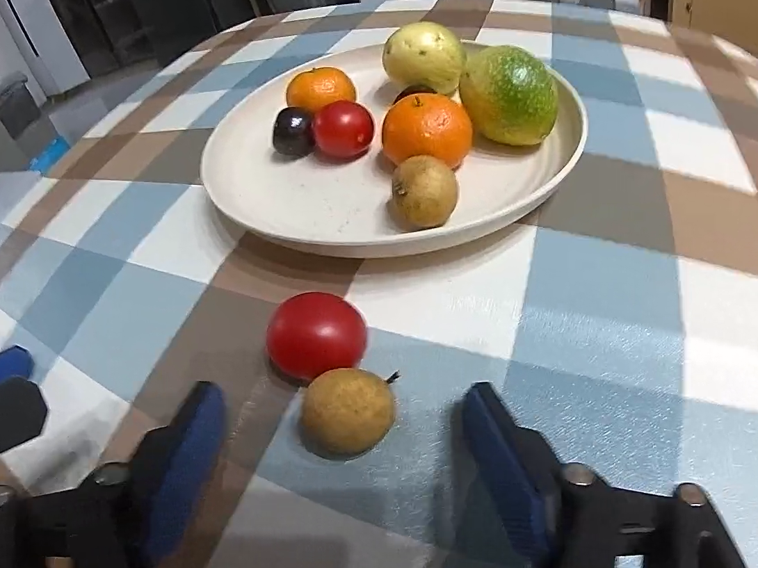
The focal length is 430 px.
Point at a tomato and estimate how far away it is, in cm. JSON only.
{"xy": [316, 334], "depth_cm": 13.0}
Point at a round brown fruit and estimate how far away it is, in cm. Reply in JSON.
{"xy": [424, 186], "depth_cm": 15.8}
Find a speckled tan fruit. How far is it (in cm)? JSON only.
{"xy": [347, 412], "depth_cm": 11.4}
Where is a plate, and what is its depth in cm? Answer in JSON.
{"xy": [316, 206], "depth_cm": 20.1}
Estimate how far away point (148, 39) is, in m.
1.92
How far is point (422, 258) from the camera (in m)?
0.17
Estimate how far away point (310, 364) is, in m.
0.13
